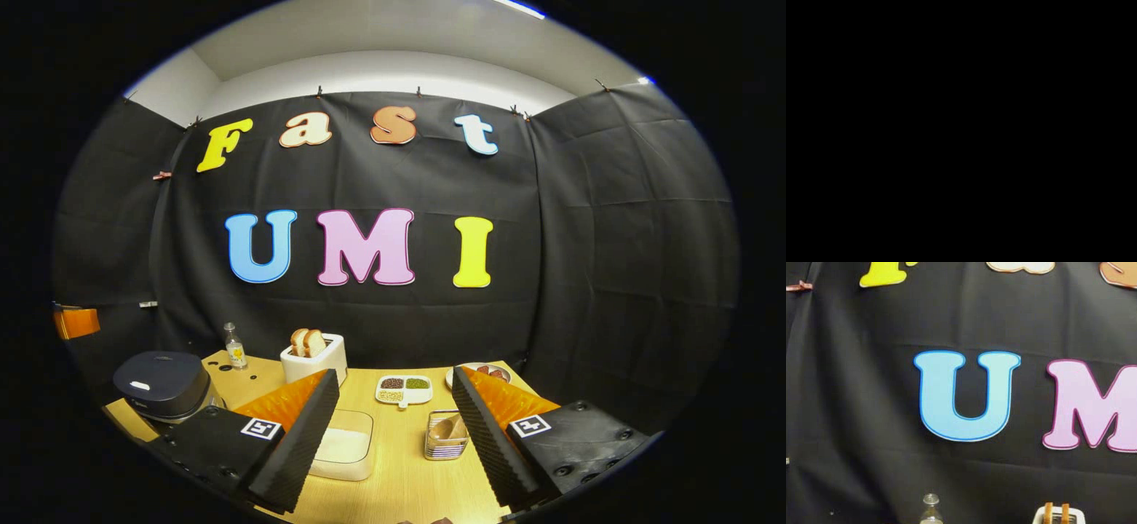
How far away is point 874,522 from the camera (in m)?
0.855

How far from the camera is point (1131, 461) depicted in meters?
0.754

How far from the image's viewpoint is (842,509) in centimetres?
87.8

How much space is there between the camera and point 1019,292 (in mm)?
879

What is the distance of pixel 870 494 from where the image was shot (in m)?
0.880

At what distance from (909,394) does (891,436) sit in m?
0.164

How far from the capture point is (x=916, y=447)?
877mm

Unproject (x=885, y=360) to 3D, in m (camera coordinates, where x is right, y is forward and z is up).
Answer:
(-0.258, 0.956, 0.131)

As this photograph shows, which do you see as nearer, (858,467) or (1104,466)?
(1104,466)

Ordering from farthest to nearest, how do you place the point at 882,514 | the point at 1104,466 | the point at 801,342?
the point at 801,342
the point at 882,514
the point at 1104,466

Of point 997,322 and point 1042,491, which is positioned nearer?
point 1042,491

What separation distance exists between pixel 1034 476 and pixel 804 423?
0.819 meters

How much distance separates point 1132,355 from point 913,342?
2.305 feet

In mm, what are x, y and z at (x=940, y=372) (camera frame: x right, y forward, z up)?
(-66, 909, 74)

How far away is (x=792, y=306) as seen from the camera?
0.962 m

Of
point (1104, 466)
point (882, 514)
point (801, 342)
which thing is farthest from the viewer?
point (801, 342)

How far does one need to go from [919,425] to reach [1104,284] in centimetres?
79.7

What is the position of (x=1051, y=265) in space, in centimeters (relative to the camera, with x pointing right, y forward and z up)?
(28.5, 84.3, 49.3)

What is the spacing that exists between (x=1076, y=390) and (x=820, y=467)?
89.9cm

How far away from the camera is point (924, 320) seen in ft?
3.072

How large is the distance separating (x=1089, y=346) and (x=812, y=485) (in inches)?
42.10

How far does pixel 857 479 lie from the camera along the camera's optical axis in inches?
35.24

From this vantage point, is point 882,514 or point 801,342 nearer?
point 882,514
